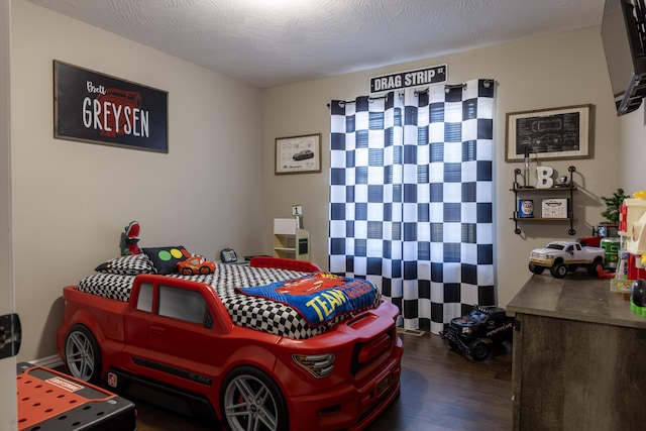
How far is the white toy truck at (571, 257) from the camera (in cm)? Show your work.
Endpoints: (528, 259), (604, 259)
Physical size: about 37.3 cm
Size in pixels = 604 - 528 = 76 px
Focal length: about 400 px
Depth = focal length * physical size / size in pixels = 400 * 37.3 / 76 = 196.3 cm
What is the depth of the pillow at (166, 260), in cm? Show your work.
Endpoints: (147, 257), (190, 254)
Physical size: about 33.9 cm
Size in pixels = sqrt((190 - 147)^2 + (257 - 254)^2) = 43 px
Depth = focal length * physical size / size in pixels = 400 * 33.9 / 43 = 315.3 cm
